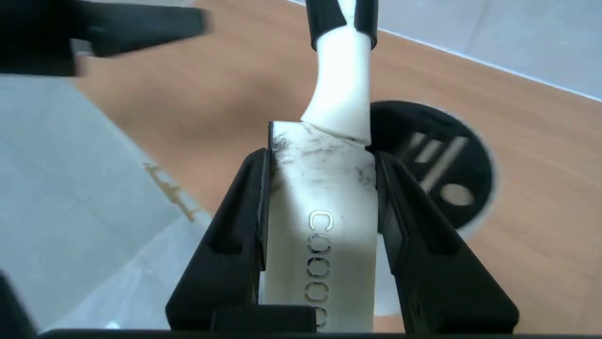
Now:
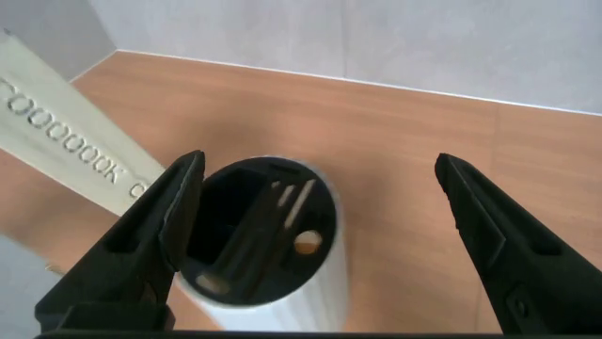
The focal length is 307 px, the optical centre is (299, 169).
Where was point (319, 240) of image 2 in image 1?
[470, 197]
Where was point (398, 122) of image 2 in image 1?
[519, 113]
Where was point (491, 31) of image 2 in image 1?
out of view
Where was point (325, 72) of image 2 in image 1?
[447, 43]
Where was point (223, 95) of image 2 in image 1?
hidden
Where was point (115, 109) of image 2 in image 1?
[223, 39]
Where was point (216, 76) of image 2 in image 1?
hidden
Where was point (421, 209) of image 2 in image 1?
[531, 208]
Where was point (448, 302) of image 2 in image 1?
[546, 308]
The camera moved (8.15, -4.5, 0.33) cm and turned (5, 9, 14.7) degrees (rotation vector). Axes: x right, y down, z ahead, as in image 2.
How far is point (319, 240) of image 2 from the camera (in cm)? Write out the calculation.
In image 1: (470, 197)
Lens distortion: small
With the camera's turn undone = (470, 197) rotated by (-5, -9, -14.7) degrees = (417, 185)
Parallax in x = 417 - 319 = 98 px
Pixels from centre = 417 - 299 = 118 px
Depth = (focal length · move right - pixels from centre · move ahead) / parallax = (307 · 8.15 - 118 · 0.33) / 98 = (2502.05 - 38.94) / 98 = 2463.11 / 98 = 25.1 cm
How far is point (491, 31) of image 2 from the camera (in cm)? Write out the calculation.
In image 1: out of view, so can't triangulate
Estimated depth ≈ 51.9 cm
